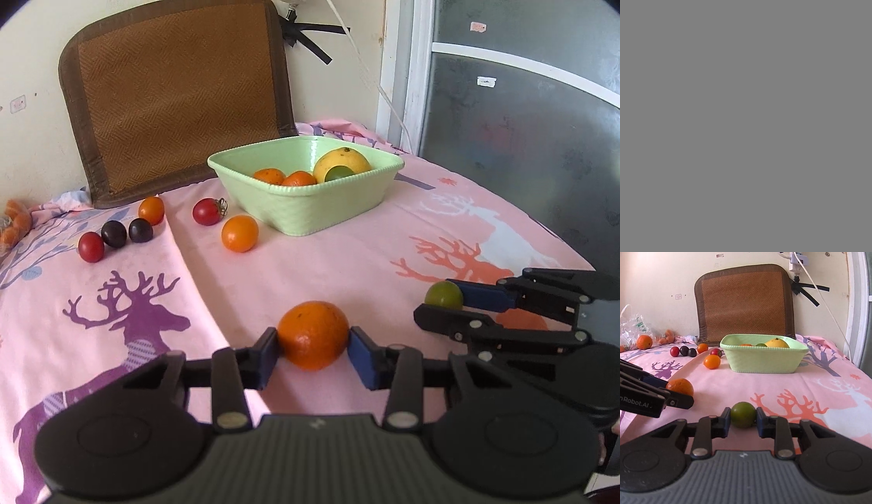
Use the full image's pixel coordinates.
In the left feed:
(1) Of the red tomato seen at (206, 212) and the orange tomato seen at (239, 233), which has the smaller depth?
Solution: The orange tomato
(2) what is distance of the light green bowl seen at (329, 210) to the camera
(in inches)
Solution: 9.8 in
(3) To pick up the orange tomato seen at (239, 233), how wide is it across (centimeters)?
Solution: 3.1 cm
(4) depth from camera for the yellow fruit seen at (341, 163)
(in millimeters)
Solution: 270 mm
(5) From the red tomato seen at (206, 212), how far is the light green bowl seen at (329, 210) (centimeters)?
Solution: 11.8 cm
